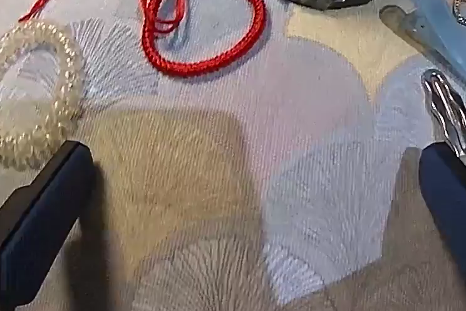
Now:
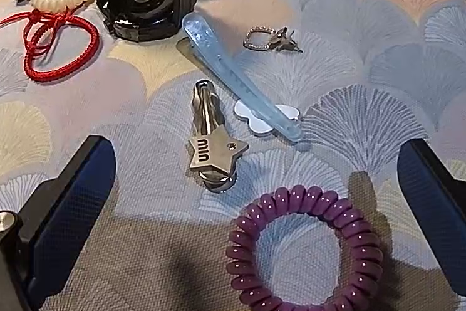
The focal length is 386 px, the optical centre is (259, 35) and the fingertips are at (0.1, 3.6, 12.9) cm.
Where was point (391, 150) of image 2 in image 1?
out of view
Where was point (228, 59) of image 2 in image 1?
[458, 40]
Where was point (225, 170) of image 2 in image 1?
out of view
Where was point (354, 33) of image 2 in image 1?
out of view
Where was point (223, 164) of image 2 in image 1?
out of view
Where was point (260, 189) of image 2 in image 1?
out of view
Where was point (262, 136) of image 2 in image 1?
out of view
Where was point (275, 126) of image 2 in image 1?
out of view
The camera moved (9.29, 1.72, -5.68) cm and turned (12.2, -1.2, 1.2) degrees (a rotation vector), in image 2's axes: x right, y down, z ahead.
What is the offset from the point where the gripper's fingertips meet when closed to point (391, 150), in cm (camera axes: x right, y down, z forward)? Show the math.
In image 1: out of view, so can't triangulate
Depth ≈ 15.1 cm
Right of the camera ≈ 5.6 cm
Down from the camera ≈ 4.9 cm
Offset = (right, down, depth) − fingertips = (5.6, 4.9, 15.1) − (0.1, 3.6, 12.9) = (5.5, 1.3, 2.2) cm
Would closing now pinch that exact spot? no
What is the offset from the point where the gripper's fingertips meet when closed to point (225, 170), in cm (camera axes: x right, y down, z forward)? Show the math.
In image 1: out of view, so can't triangulate
Depth ≈ 13.5 cm
Right of the camera ≈ -1.2 cm
Down from the camera ≈ 5.0 cm
Offset = (right, down, depth) − fingertips = (-1.2, 5.0, 13.5) − (0.1, 3.6, 12.9) = (-1.3, 1.4, 0.6) cm
Would closing now pinch that exact spot? maybe
